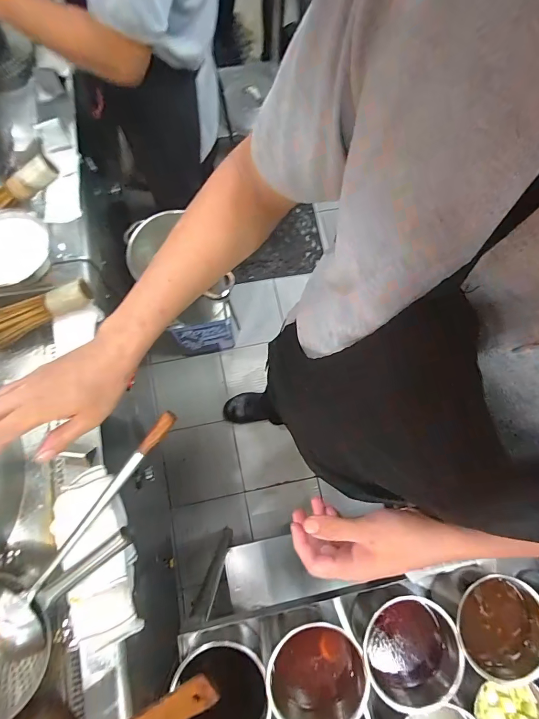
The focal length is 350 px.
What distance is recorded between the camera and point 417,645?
59.2 cm

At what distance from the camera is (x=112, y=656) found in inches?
23.81

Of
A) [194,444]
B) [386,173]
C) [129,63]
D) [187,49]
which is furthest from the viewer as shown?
[194,444]

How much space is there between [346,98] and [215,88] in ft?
2.71

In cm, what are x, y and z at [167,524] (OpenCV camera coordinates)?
(-39.5, 64.6, 132.8)

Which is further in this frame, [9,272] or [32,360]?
[32,360]

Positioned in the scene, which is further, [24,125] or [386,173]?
[24,125]

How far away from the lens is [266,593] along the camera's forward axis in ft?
3.64

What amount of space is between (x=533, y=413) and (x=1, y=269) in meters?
0.84

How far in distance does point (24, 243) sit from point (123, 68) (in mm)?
373

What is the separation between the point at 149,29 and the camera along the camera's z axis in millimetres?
595

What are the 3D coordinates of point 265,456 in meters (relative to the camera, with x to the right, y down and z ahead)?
(-0.019, 0.416, 1.469)

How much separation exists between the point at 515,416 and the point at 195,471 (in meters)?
1.38

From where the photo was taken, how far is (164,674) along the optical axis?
3.139 feet

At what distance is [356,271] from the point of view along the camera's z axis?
25.3 centimetres

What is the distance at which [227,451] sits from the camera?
146.3cm

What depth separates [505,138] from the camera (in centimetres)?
15.9

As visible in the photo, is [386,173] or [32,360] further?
[32,360]

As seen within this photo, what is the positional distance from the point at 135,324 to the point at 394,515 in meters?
0.32

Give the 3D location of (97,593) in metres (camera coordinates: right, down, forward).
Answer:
(-0.297, 0.406, 0.586)

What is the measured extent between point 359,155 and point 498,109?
9.1cm

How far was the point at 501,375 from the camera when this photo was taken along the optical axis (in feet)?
0.61

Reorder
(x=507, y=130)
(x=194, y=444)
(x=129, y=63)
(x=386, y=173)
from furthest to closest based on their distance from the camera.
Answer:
(x=194, y=444), (x=129, y=63), (x=386, y=173), (x=507, y=130)
